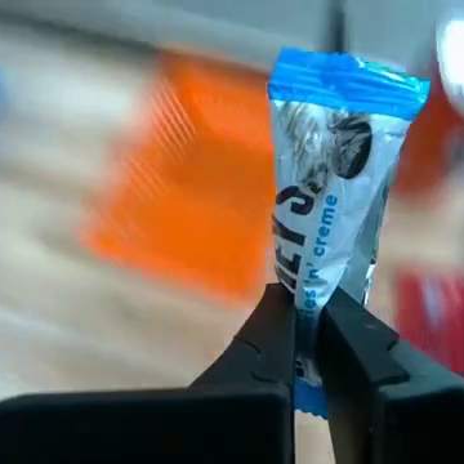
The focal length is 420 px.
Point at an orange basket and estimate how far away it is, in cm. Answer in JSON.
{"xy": [181, 226], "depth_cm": 32.0}
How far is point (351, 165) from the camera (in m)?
0.082
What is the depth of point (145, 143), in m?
0.308
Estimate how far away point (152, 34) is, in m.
0.364
